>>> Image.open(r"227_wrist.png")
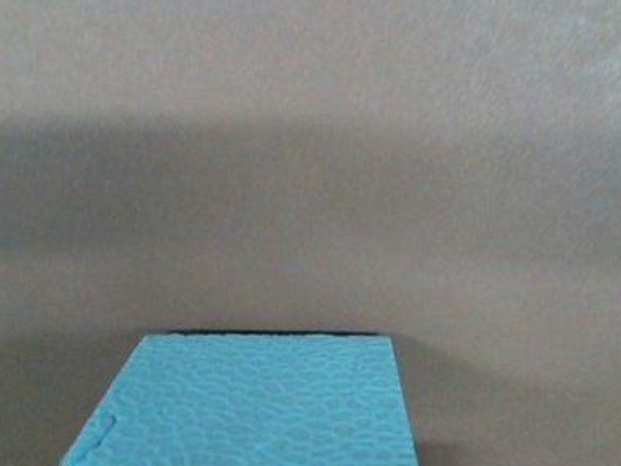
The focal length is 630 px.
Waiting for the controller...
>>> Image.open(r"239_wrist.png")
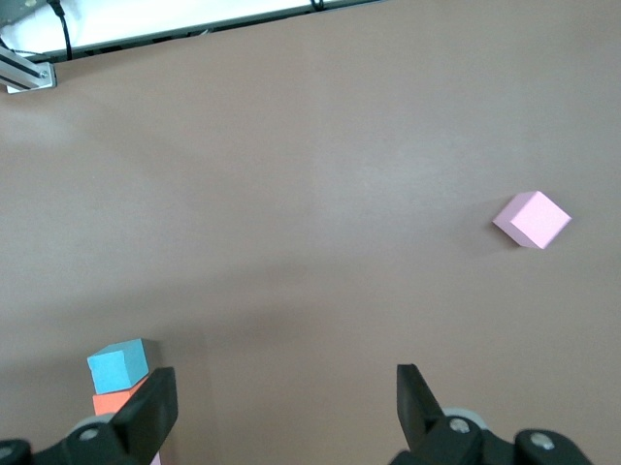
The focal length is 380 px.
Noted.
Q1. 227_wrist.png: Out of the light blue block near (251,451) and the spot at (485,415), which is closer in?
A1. The light blue block near (251,451)

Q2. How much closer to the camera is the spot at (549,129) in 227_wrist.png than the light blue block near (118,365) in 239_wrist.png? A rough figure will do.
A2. 42 centimeters

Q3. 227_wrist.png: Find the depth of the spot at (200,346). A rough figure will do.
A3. Around 14 centimeters

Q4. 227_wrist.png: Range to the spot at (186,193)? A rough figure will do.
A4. Around 15 centimeters

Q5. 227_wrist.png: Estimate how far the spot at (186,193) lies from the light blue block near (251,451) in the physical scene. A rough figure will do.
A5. Around 7 centimeters

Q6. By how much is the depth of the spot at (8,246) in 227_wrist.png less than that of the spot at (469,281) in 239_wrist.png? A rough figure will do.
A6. 44 centimeters

